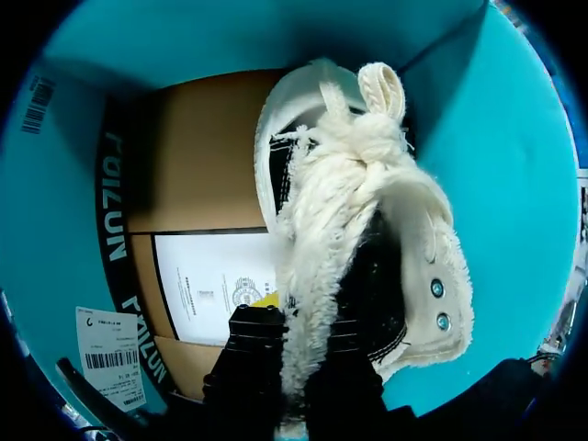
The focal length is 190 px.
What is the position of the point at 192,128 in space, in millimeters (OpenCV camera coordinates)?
(-85, -74, 132)

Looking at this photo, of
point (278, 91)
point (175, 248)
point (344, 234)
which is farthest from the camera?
point (175, 248)

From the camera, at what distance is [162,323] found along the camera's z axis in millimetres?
144

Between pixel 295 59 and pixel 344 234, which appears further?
pixel 295 59

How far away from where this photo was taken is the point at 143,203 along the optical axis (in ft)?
0.441

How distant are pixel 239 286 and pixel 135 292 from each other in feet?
0.369

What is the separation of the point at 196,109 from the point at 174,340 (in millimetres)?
227

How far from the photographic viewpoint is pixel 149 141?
0.129 meters

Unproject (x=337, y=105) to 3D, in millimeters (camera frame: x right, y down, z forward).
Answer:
(19, -51, 75)

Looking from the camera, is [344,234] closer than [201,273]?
Yes

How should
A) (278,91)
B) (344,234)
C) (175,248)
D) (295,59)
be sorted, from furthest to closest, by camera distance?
(175,248), (295,59), (278,91), (344,234)

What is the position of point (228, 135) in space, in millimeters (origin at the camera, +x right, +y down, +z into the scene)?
(-52, -64, 136)

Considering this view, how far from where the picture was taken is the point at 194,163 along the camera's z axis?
0.445 feet

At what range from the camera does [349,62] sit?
0.384 ft

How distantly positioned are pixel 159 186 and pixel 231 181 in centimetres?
6.8

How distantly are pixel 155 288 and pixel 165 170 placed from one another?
11.1 centimetres

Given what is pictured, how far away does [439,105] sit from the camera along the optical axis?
0.285 ft

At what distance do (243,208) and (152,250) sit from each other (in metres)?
0.097

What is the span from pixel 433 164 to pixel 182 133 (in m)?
0.194

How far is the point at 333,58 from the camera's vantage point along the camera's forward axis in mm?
114

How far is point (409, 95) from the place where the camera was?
113 mm

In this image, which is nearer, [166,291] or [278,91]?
[278,91]

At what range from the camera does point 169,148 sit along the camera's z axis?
0.433ft
